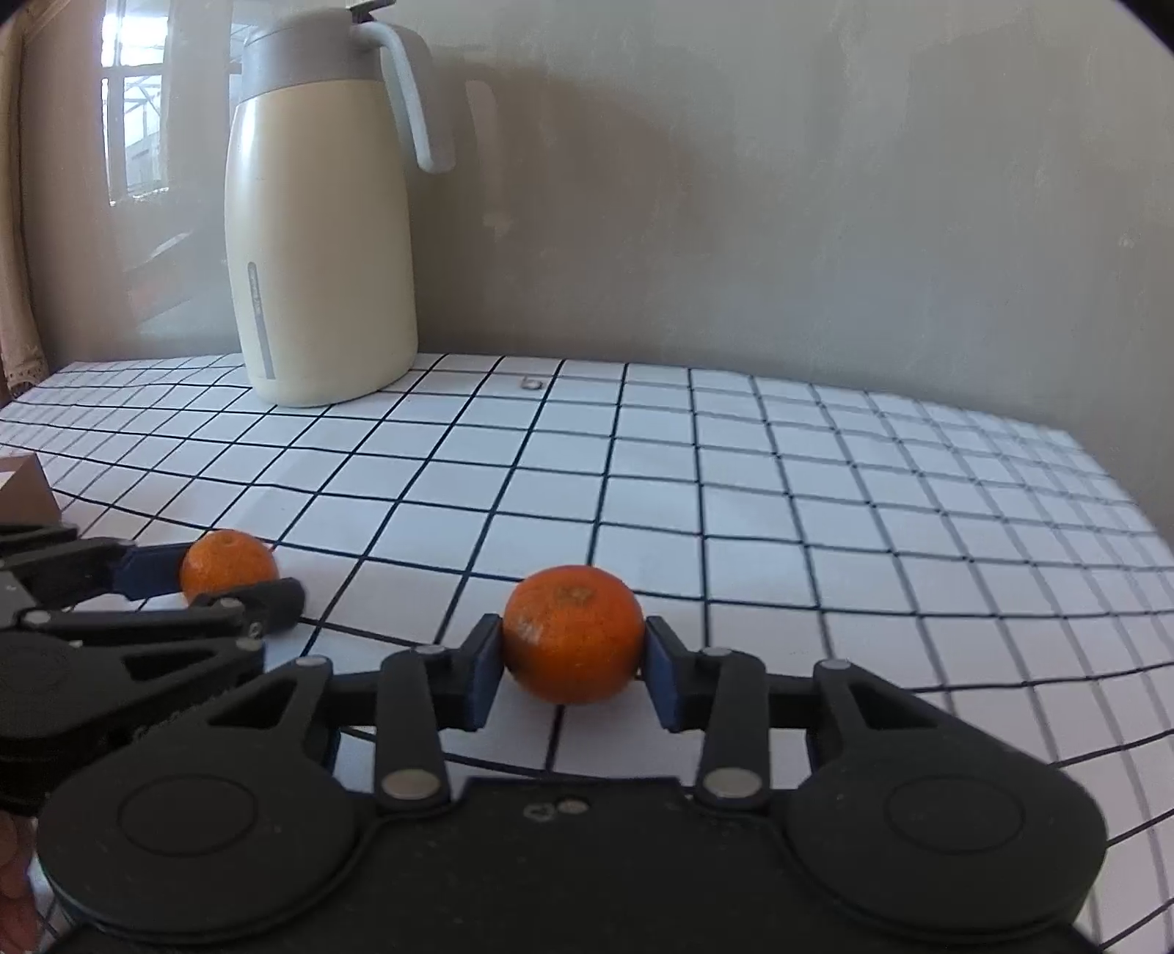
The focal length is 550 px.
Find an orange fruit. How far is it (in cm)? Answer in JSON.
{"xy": [572, 624], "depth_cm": 12.8}
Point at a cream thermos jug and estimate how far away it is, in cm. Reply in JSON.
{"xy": [315, 190], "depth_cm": 26.2}
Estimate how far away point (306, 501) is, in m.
0.25
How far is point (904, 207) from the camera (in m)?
0.32
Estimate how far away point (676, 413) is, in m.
0.34
